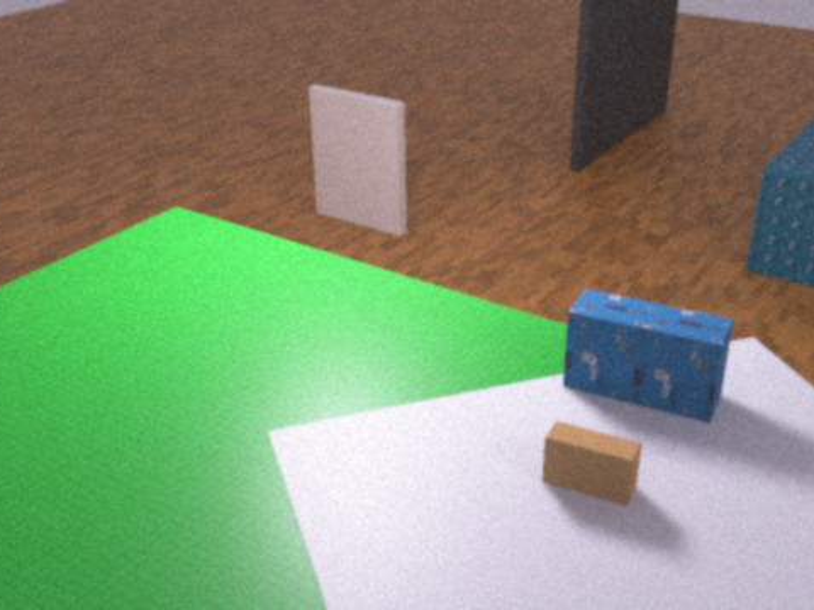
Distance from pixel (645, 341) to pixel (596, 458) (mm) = 163
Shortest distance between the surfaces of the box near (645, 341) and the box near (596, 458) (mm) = 129
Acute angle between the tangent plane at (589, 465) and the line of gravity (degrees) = 0
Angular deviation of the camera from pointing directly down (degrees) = 61
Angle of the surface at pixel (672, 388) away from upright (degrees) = 0
